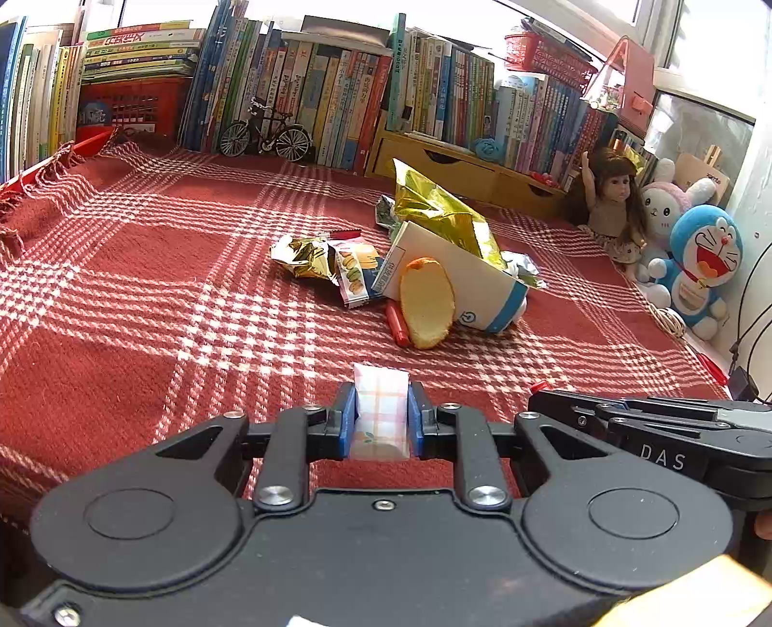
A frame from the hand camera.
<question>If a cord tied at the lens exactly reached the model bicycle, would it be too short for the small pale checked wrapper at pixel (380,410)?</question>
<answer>no</answer>
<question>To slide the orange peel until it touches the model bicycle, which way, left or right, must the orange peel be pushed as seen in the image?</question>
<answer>left</answer>
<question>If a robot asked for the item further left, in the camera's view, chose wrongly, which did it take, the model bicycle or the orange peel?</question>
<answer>the orange peel</answer>
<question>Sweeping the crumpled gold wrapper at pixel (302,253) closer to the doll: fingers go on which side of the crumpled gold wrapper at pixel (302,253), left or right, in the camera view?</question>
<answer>left</answer>
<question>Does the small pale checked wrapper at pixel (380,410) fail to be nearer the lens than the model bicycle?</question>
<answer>no</answer>
